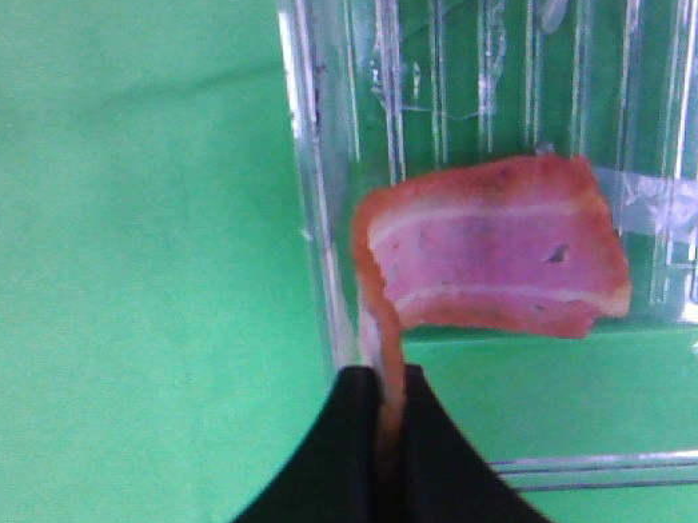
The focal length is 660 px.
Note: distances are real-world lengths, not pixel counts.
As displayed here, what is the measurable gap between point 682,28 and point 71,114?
0.475 ft

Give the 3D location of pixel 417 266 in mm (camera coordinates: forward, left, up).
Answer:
(162, -17, -1)

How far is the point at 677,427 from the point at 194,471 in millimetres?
144

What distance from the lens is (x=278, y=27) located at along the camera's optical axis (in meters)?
0.152

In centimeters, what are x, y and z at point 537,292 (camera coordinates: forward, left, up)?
(16.5, -4.8, -0.8)

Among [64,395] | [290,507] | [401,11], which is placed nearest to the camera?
[290,507]

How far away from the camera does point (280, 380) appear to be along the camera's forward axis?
191mm

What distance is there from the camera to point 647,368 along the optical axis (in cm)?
18.4

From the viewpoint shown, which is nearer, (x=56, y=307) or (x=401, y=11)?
(x=401, y=11)

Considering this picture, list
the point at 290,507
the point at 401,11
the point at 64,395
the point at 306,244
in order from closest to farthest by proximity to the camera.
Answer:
the point at 290,507 < the point at 401,11 < the point at 306,244 < the point at 64,395

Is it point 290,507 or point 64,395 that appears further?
point 64,395

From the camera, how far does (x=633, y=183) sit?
0.160m

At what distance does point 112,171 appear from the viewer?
6.61 inches

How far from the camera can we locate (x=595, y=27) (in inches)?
5.78

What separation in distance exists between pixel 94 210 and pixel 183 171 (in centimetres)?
2.6

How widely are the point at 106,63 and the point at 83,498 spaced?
0.440ft

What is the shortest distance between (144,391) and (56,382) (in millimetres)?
25

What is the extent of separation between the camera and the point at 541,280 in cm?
16.4

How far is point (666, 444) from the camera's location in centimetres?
19.5

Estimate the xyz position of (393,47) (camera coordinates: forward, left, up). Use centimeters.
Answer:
(15.0, -1.0, 4.9)

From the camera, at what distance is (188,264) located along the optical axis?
178 mm

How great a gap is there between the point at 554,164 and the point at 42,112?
4.88 inches

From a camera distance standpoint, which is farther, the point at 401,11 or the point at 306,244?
the point at 306,244
